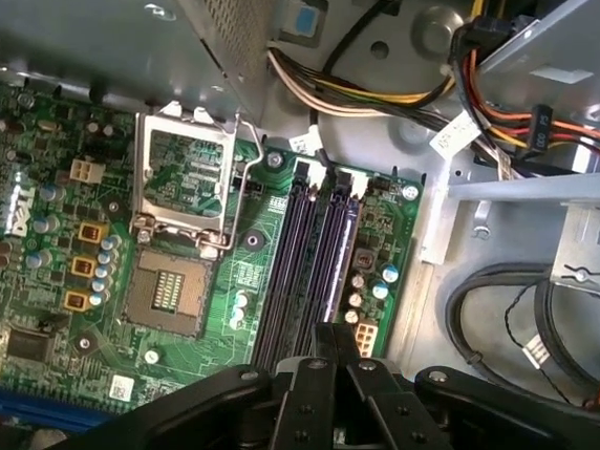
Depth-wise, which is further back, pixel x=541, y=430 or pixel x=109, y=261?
pixel x=109, y=261
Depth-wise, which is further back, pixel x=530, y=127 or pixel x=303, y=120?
pixel x=303, y=120
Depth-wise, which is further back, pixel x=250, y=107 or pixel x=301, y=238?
pixel x=301, y=238
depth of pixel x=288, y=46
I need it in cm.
21.9
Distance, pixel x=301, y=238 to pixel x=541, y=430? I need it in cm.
14.0
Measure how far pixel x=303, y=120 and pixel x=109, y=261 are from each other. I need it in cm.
12.6
